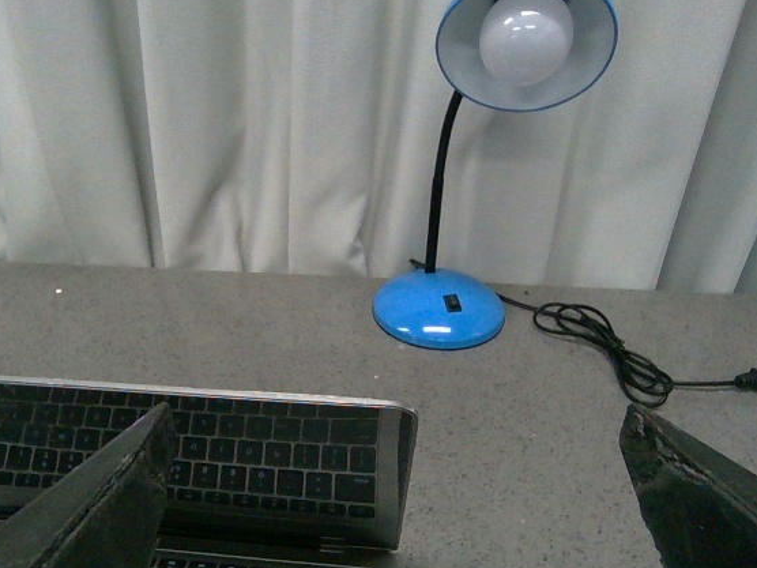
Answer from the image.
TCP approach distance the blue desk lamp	0.312 m
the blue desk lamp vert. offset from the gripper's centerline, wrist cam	0.041 m up
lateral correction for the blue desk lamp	0.111 m right
